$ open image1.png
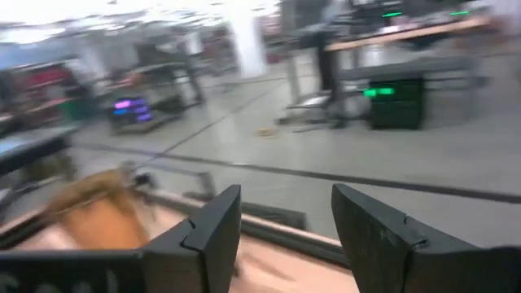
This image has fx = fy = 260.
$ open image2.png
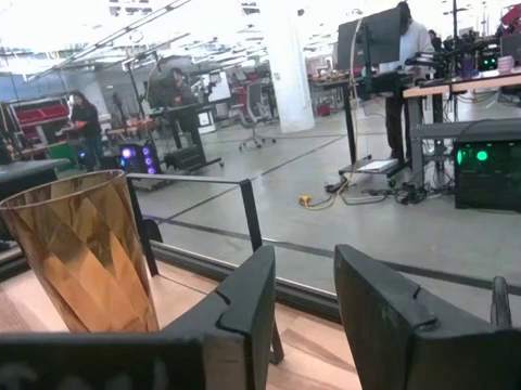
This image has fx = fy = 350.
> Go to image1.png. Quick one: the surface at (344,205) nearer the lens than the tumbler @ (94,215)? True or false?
true
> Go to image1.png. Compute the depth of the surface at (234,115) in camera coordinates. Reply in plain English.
I'd say 3.87m.
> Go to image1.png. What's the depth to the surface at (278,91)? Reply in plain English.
The surface at (278,91) sits about 4.36m away.
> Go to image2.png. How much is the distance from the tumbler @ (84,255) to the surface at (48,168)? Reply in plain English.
roughly 0.93m
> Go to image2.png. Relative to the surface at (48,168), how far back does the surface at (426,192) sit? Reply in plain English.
That's about 1.58m.
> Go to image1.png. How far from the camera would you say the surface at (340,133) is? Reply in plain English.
Somewhere near 2.60m.
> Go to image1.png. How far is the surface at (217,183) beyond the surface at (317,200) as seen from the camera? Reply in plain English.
The gap is 0.50m.
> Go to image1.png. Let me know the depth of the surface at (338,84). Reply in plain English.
The surface at (338,84) sits about 2.75m away.
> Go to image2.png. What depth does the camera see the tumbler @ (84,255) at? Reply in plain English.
That's 0.27m.
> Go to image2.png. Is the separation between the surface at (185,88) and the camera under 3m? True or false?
false
